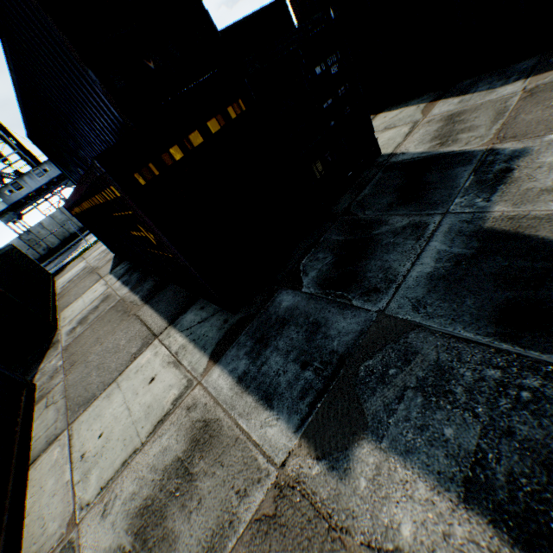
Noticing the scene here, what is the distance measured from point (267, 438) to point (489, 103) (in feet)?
25.1

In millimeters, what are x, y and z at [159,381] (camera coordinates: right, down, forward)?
(-1947, 1746, 4598)

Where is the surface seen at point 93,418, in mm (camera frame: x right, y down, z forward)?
(-3152, 2452, 4770)

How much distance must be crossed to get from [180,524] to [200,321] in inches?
120

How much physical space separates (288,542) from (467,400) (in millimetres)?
1858

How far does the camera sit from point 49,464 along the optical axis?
4465mm

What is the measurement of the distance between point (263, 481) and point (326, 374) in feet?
3.93

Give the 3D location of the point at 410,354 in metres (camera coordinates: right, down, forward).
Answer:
(1.37, 0.80, 2.82)

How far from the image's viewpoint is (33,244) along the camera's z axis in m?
30.1

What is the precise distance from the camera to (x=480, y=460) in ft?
6.58

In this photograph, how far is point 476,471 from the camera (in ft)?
6.48

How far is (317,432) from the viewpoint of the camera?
2.72 metres

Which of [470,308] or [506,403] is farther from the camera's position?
[470,308]

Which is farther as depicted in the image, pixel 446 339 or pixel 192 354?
pixel 192 354

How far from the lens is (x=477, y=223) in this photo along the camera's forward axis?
3.63 metres

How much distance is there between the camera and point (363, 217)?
510 centimetres

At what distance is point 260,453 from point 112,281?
10061mm

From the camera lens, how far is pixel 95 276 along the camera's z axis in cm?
1272

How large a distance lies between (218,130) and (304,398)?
3928 millimetres

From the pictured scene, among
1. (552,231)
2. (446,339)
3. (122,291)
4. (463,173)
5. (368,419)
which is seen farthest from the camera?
(122,291)

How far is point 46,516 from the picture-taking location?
12.2ft

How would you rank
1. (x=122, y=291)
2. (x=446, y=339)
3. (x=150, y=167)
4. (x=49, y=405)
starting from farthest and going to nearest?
(x=122, y=291) → (x=49, y=405) → (x=150, y=167) → (x=446, y=339)

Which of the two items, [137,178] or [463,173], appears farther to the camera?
[463,173]
